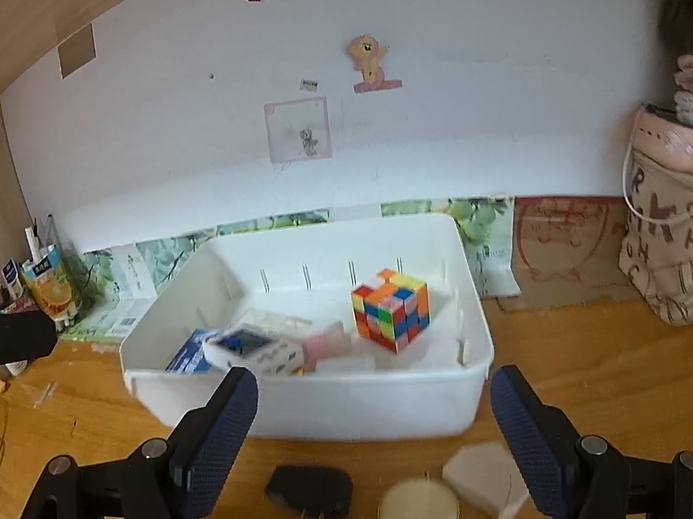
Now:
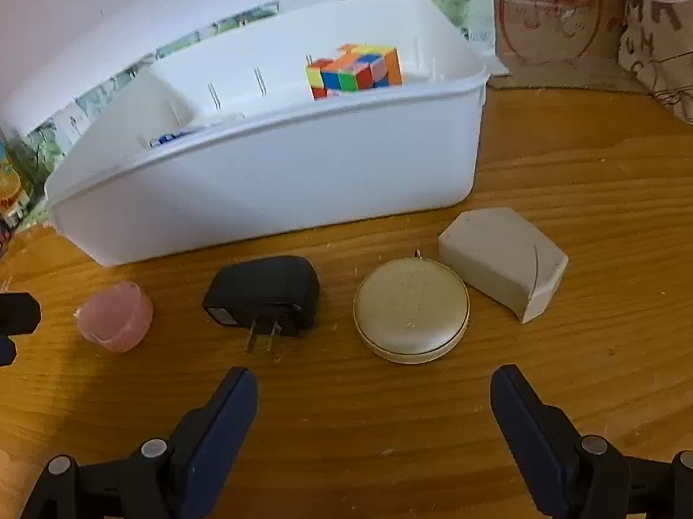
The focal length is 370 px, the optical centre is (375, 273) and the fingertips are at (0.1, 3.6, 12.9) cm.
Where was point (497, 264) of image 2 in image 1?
[480, 490]
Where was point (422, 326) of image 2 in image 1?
out of view
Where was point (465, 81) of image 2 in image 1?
[473, 369]
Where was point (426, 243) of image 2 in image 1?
[434, 464]
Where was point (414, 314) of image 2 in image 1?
out of view
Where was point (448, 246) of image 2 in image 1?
[448, 475]
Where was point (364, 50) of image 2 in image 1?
[399, 281]
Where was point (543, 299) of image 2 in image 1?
[511, 513]
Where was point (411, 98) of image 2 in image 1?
[433, 380]
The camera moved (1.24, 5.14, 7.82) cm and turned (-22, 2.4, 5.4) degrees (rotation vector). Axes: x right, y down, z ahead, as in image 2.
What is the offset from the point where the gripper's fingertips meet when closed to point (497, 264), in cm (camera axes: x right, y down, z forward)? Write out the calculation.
Match in image 1: (480, 490)
Lens distortion: too large to triangulate
Depth ~ 15.8 cm
Right of the camera ~ 5.4 cm
Down from the camera ~ -0.4 cm
Offset = (right, down, depth) - fingertips = (5.4, -0.4, 15.8) - (0.1, 3.6, 12.9) = (5.3, -4.0, 2.9) cm
Would closing now pinch that exact spot? no
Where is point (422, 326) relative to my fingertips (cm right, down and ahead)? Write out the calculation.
Match in image 1: out of view, so can't triangulate
Depth ~ 15.6 cm
Right of the camera = (x - centre x) * depth / focal length = (422 - 375) * 15.6 / 370 = 2.0 cm
Down from the camera = (y - centre y) * depth / focal length = (326 - 273) * 15.6 / 370 = 2.2 cm
Offset = (right, down, depth) - fingertips = (2.0, 2.2, 15.6) - (0.1, 3.6, 12.9) = (1.9, -1.4, 2.7) cm
Would closing now pinch that exact spot? no
